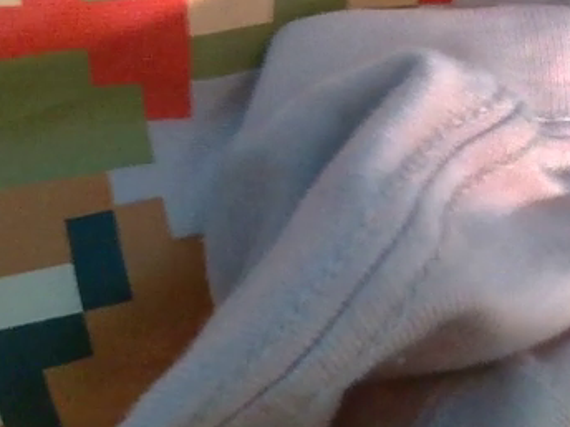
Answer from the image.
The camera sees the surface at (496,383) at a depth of 7.6 cm.
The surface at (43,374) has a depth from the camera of 9.3 cm.
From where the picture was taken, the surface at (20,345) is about 9.2 cm away.
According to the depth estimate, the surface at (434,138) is 7.7 cm from the camera.
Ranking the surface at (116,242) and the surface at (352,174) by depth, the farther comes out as the surface at (116,242).
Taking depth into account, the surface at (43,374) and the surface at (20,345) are 0.5 cm apart.
